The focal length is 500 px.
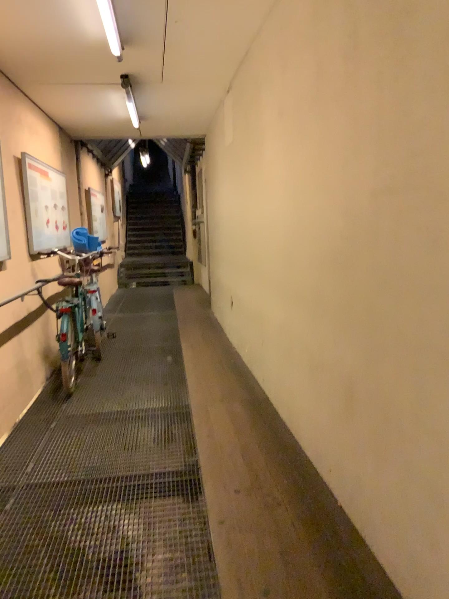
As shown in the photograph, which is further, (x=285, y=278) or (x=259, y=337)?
(x=259, y=337)

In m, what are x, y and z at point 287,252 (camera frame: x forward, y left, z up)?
(2.98, -0.38, 0.24)

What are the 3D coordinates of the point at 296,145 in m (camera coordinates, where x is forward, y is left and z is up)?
(2.68, -0.40, 0.79)

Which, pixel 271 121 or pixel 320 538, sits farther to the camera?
pixel 271 121

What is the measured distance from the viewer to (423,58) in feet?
4.61

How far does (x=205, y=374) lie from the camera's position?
4.47 metres

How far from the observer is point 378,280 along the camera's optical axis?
177cm

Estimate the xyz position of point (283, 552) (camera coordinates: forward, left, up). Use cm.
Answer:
(199, -24, -104)

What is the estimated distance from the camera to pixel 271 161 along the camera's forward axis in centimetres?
325

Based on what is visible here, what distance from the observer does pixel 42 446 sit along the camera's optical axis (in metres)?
3.05

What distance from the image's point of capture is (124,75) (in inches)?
157

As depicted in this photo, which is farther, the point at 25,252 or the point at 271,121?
the point at 25,252

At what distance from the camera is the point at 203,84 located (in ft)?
14.3

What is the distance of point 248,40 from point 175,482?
9.55ft

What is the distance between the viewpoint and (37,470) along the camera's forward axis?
2.76 metres

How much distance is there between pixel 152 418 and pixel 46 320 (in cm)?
152

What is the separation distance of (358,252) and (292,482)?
1.26 metres

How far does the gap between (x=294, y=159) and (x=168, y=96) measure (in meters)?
2.45

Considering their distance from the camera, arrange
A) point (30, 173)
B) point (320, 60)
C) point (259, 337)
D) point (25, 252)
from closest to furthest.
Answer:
point (320, 60), point (259, 337), point (25, 252), point (30, 173)

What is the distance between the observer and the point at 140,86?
4.34 m

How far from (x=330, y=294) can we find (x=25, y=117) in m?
3.56

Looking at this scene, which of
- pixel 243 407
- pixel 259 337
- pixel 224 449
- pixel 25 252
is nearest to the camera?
pixel 224 449

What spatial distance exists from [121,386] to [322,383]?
7.35 feet
